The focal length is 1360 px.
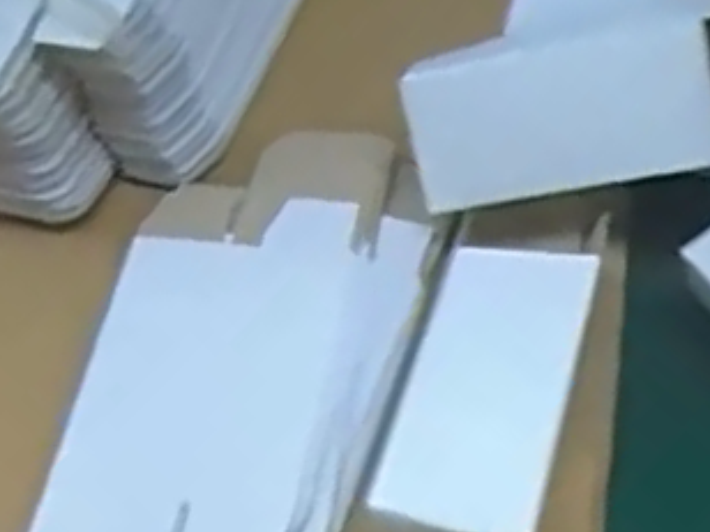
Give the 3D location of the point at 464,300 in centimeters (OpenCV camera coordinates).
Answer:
(3.1, 1.0, 38.1)

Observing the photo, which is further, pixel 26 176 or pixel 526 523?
pixel 26 176

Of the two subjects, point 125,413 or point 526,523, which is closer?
point 526,523

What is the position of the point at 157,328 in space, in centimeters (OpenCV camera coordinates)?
(-5.9, 1.9, 40.9)

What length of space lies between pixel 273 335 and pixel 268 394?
0.76 inches

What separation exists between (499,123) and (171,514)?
0.15 m

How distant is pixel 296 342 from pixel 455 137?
78mm

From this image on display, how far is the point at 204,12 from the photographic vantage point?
442mm

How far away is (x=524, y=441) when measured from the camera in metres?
0.35

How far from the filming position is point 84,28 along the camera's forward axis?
404 mm

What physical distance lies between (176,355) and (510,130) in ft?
0.39

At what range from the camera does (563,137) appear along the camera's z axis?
0.40 m

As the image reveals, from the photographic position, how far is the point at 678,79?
39.5 cm

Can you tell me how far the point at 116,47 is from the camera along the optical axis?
40.9cm

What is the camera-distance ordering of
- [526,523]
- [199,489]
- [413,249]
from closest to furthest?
[526,523] → [199,489] → [413,249]

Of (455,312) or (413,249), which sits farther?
(413,249)

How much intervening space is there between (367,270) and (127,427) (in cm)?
8.7

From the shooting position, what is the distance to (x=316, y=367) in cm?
39.8

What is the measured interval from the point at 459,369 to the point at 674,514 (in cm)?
7.8

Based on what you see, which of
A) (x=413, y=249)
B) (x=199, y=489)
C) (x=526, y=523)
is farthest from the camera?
(x=413, y=249)

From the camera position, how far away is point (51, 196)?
0.43 m

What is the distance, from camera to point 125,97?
0.43m

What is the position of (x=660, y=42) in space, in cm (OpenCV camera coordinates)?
(8.9, -6.5, 39.6)
